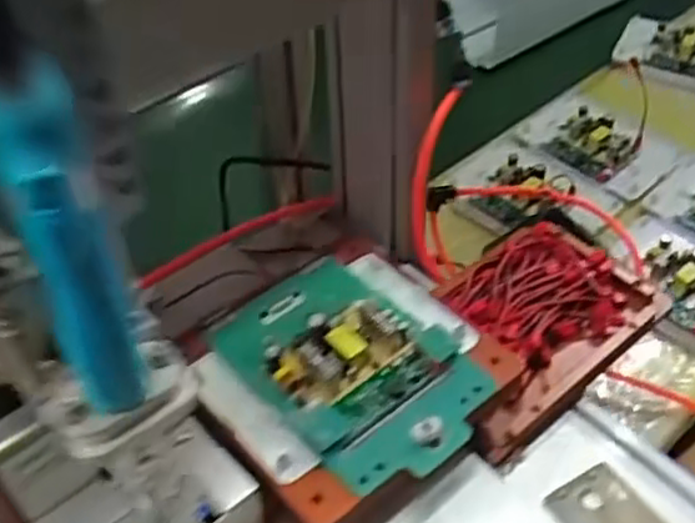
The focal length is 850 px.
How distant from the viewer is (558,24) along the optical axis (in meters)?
1.193

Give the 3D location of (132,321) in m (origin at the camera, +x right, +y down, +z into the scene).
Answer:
(-0.112, 0.031, 0.442)

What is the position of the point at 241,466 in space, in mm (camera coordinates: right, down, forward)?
(-68, 132, 544)

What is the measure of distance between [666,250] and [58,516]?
2.185ft

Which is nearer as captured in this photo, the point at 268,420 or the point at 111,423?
the point at 111,423

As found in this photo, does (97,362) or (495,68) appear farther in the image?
(495,68)

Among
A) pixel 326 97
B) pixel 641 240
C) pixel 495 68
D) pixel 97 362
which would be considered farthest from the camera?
pixel 495 68

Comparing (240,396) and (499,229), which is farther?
(499,229)

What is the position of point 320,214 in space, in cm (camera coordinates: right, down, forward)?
(-2.6, -4.5, 81.6)

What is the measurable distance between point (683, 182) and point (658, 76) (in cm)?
16.4

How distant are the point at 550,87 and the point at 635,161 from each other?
30.3cm

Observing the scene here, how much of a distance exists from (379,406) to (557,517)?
14.8 cm

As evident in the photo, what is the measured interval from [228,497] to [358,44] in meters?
0.336

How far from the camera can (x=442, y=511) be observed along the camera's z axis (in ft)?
1.915

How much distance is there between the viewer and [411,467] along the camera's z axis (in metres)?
0.557

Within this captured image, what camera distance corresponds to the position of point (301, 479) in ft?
1.815

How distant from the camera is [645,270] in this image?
891mm

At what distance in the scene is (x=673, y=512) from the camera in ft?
1.938

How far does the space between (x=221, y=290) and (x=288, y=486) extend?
0.739 ft

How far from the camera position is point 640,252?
90.1 centimetres

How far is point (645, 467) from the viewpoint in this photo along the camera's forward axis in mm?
622

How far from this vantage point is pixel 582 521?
588 millimetres

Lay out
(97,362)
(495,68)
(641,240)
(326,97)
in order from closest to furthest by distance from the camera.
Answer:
(97,362), (326,97), (641,240), (495,68)
